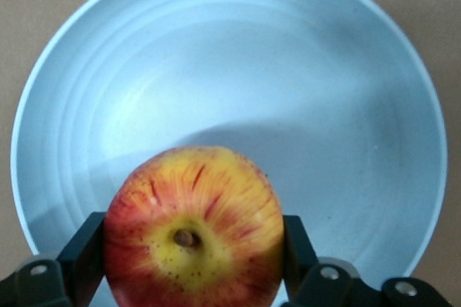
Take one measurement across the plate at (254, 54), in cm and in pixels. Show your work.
True span ≈ 18.9 cm
Edges: (23, 90), (444, 132)
Span in pixels = sqrt((444 - 23)^2 + (132 - 90)^2) = 423 px
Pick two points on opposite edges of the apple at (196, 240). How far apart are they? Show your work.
True span ≈ 6.3 cm
Edges: (104, 240), (282, 240)
Span in pixels = 282 - 104 = 178 px
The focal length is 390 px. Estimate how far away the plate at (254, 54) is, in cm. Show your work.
Depth = focal length * true span / span in pixels = 390 * 18.9 / 423 = 17.4 cm
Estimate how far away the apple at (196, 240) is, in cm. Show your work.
Depth = focal length * true span / span in pixels = 390 * 6.3 / 178 = 13.8 cm
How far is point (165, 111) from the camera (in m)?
0.20
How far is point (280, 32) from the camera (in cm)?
18.6
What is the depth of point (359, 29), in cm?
17.6
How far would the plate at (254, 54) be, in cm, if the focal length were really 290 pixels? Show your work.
Depth = focal length * true span / span in pixels = 290 * 18.9 / 423 = 13.0 cm
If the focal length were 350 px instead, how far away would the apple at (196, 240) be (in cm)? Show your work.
Depth = focal length * true span / span in pixels = 350 * 6.3 / 178 = 12.4 cm
